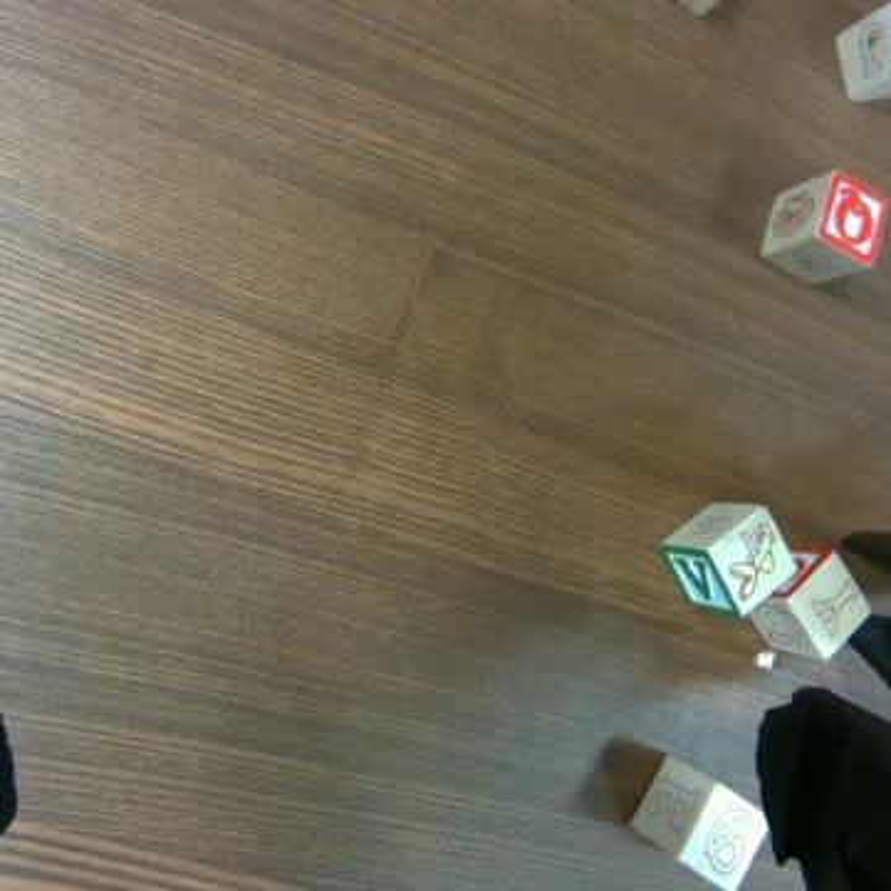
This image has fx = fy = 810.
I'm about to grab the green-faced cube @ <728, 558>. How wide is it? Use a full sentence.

The real width of the green-faced cube @ <728, 558> is roughly 4 cm.

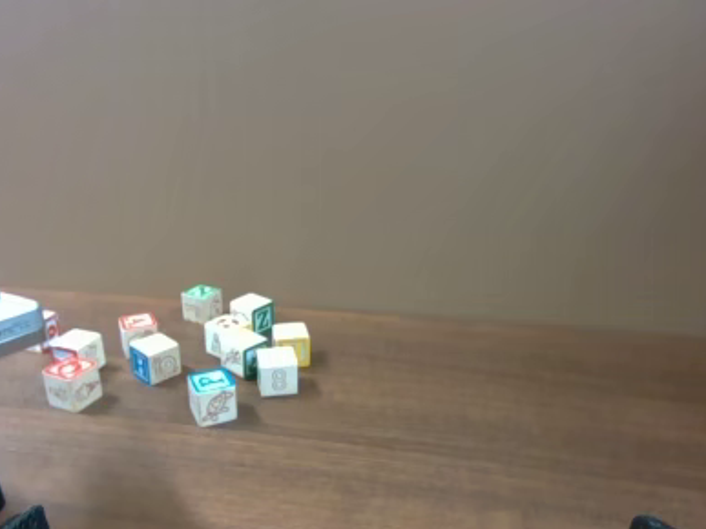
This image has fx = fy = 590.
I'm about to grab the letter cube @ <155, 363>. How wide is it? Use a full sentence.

The real width of the letter cube @ <155, 363> is roughly 4 cm.

